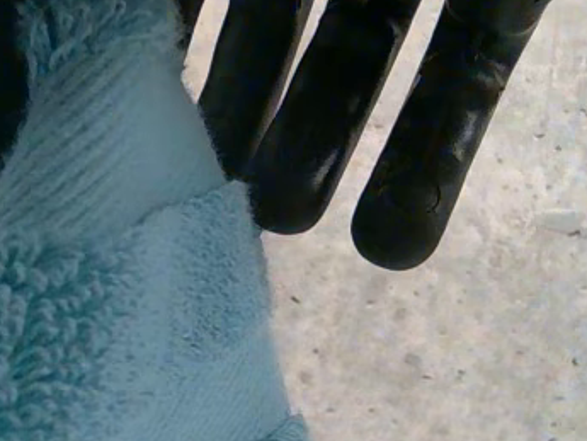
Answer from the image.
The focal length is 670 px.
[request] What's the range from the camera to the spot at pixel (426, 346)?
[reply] Around 26.6 inches
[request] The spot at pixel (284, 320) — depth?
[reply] Around 27.5 inches
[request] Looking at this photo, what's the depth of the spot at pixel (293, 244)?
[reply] Around 27.9 inches
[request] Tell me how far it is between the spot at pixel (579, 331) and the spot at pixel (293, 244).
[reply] Around 11.0 inches
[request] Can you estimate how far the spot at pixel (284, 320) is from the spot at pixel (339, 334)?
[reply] Around 2.2 inches
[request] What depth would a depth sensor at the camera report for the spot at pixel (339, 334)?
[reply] Around 27.1 inches
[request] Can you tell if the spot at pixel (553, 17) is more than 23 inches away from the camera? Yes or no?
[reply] Yes
